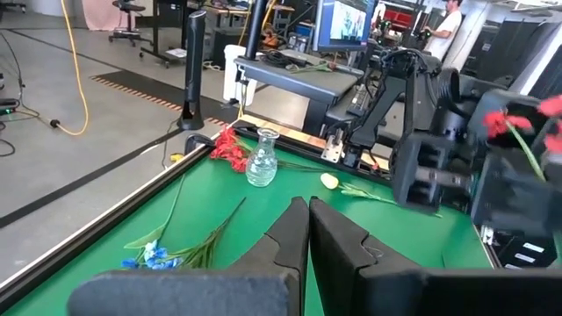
what is distance of the surface at x=182, y=219 to the camera
(in cm) around 54.6 cm
Camera-wise, the surface at x=385, y=264 or the surface at x=4, y=132, which is closer? the surface at x=385, y=264
the depth at the surface at x=506, y=165 (cm)? around 20.5 cm
Can you estimate how far the surface at x=506, y=165 is from the surface at x=182, y=219 (cm)? around 50.6 cm
Range to the surface at x=209, y=119 (cm)? around 297.7 cm
depth of the surface at x=269, y=65
(in cm) around 118.0 cm
